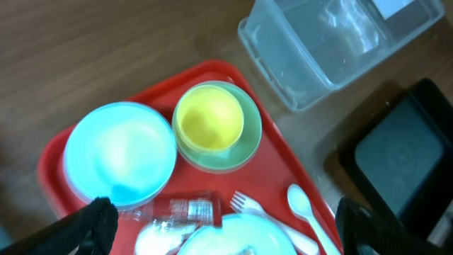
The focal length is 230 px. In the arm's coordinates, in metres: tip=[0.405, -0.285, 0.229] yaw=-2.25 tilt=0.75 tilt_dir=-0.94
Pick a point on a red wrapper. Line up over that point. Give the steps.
Red wrapper: at (187, 208)
Where the gripper would land: (185, 196)
Error right in the image ≈ 0.003 m
Error up in the image ≈ -0.015 m
Image right, in the arm's axes = (cos(yaw), sin(yaw)) = (cos(-2.25), sin(-2.25)) = (-0.628, -0.778)
Image up, in the arm's axes = (-sin(yaw), cos(yaw)) = (0.778, -0.628)
Move = error right × image right + error up × image up = 0.003 × (-0.628, -0.778) + (-0.015) × (0.778, -0.628) = (-0.014, 0.007) m
Goal = tip + move = (0.405, -0.285) + (-0.014, 0.007) = (0.391, -0.278) m
Length of the move = √((-0.014)² + 0.007²) = 0.016 m
Already lined up (within 0.02 m)? 0.016 < 0.02, so yes
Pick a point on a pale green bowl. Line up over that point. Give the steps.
Pale green bowl: at (244, 153)
Where the gripper would land: (185, 196)
Error right in the image ≈ 0.071 m
Error up in the image ≈ 0.055 m
Image right, in the arm's axes = (cos(yaw), sin(yaw)) = (cos(-2.25), sin(-2.25)) = (-0.628, -0.778)
Image up, in the arm's axes = (-sin(yaw), cos(yaw)) = (0.778, -0.628)
Move = error right × image right + error up × image up = 0.071 × (-0.628, -0.778) + 0.055 × (0.778, -0.628) = (-0.002, -0.090) m
Goal = tip + move = (0.405, -0.285) + (-0.002, -0.090) = (0.403, -0.375) m
Length of the move = √((-0.002)² + (-0.090)²) = 0.090 m
Already lined up (within 0.02 m)? 0.090 ≥ 0.02, so no
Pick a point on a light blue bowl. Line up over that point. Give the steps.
Light blue bowl: at (120, 153)
Where the gripper would land: (185, 196)
Error right in the image ≈ -0.083 m
Error up in the image ≈ 0.050 m
Image right, in the arm's axes = (cos(yaw), sin(yaw)) = (cos(-2.25), sin(-2.25)) = (-0.628, -0.778)
Image up, in the arm's axes = (-sin(yaw), cos(yaw)) = (0.778, -0.628)
Move = error right × image right + error up × image up = -0.083 × (-0.628, -0.778) + 0.050 × (0.778, -0.628) = (0.091, 0.033) m
Goal = tip + move = (0.405, -0.285) + (0.091, 0.033) = (0.496, -0.252) m
Length of the move = √(0.091² + 0.033²) = 0.097 m
Already lined up (within 0.02 m)? 0.097 ≥ 0.02, so no
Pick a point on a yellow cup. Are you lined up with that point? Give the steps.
Yellow cup: at (209, 118)
Where the gripper would land: (185, 196)
Error right in the image ≈ 0.025 m
Error up in the image ≈ 0.103 m
Image right, in the arm's axes = (cos(yaw), sin(yaw)) = (cos(-2.25), sin(-2.25)) = (-0.628, -0.778)
Image up, in the arm's axes = (-sin(yaw), cos(yaw)) = (0.778, -0.628)
Move = error right × image right + error up × image up = 0.025 × (-0.628, -0.778) + 0.103 × (0.778, -0.628) = (0.064, -0.084) m
Goal = tip + move = (0.405, -0.285) + (0.064, -0.084) = (0.469, -0.369) m
Length of the move = √(0.064² + (-0.084)²) = 0.106 m
Lined up (within 0.02 m)? 0.106 ≥ 0.02, so no
